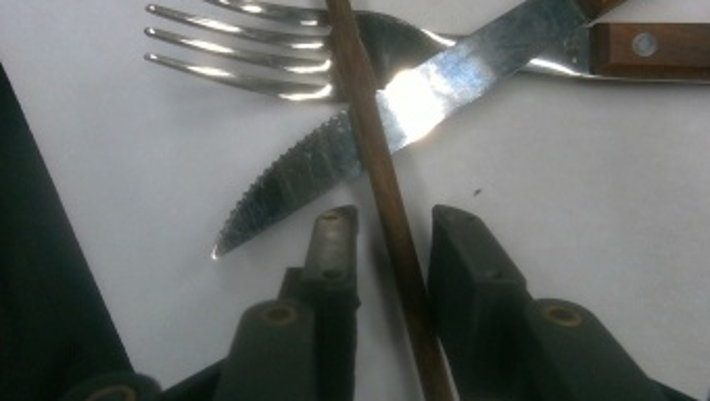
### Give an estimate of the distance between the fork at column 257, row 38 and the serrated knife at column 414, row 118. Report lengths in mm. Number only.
45

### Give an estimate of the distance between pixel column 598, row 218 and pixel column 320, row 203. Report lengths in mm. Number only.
72

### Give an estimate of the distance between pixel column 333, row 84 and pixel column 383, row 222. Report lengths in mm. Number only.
37

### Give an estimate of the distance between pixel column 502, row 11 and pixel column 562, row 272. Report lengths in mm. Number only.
70

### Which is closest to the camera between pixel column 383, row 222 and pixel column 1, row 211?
pixel column 383, row 222

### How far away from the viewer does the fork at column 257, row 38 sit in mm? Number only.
117

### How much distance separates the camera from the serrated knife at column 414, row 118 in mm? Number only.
112

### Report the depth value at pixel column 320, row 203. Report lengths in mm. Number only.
116

